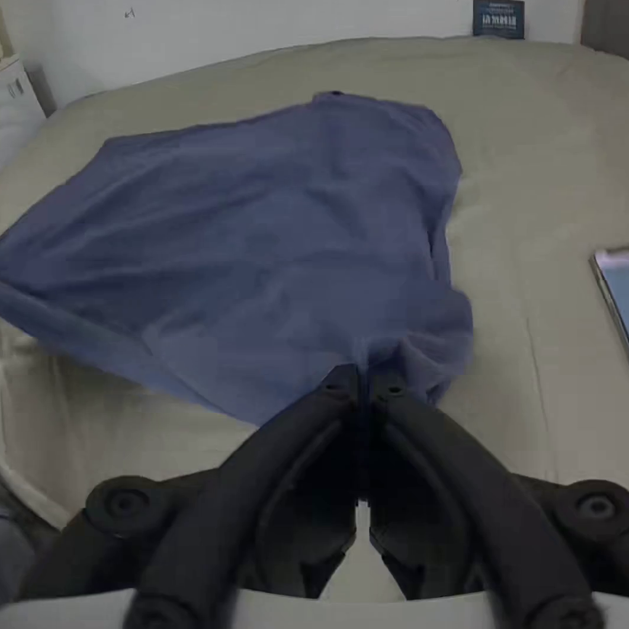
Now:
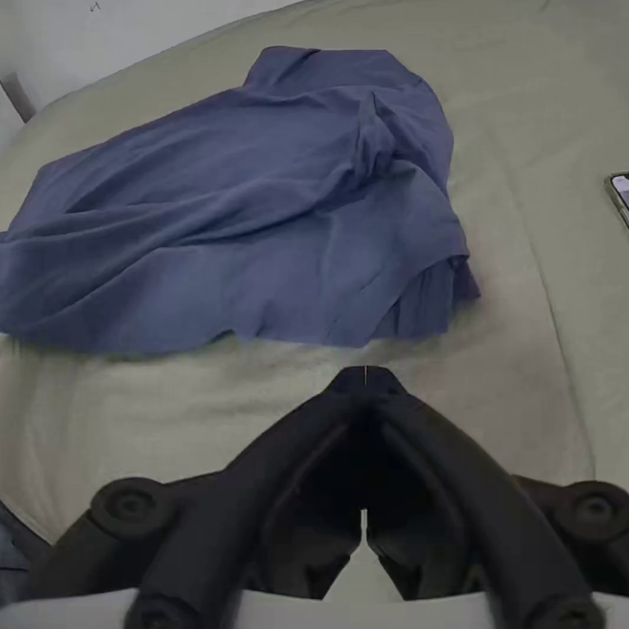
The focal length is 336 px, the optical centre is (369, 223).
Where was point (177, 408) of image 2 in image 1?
[224, 413]
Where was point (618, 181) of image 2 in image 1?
[600, 257]
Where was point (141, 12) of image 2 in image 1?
[176, 26]
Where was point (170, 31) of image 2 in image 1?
[203, 48]
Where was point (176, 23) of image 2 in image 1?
[209, 42]
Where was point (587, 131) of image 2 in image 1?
[580, 209]
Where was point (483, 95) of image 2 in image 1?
[496, 168]
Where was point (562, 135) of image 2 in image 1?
[559, 212]
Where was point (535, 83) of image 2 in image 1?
[541, 160]
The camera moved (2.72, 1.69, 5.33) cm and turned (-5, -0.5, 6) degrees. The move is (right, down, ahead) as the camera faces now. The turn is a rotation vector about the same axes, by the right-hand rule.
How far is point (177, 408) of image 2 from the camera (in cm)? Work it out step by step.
In image 1: (224, 413)
Lens distortion: too large to triangulate
Depth by eye ≈ 16.2 cm
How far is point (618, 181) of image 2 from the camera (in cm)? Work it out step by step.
In image 1: (600, 257)
Lens distortion: too large to triangulate
Depth by eye ≈ 21.6 cm
